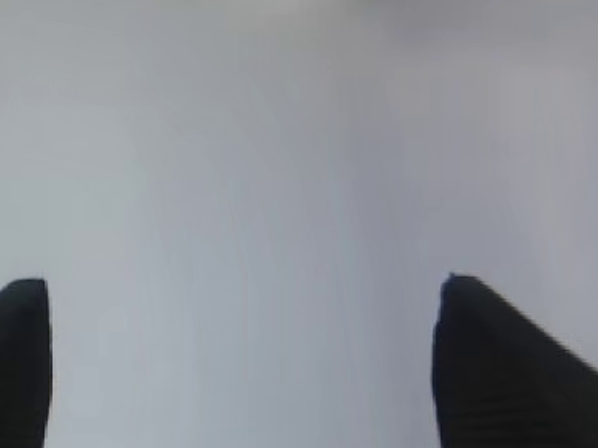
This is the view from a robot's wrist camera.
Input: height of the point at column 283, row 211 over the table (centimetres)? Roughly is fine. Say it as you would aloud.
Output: zero centimetres
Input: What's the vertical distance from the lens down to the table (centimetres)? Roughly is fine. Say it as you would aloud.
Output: forty-two centimetres
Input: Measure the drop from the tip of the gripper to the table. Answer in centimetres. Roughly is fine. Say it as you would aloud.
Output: thirty centimetres
